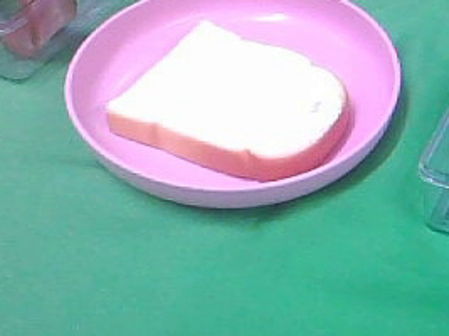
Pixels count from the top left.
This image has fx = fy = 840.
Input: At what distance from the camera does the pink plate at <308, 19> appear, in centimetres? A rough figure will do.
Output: 59 cm
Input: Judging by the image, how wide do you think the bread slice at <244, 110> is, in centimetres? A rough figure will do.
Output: 13 cm
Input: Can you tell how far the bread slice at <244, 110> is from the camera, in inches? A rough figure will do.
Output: 20 in
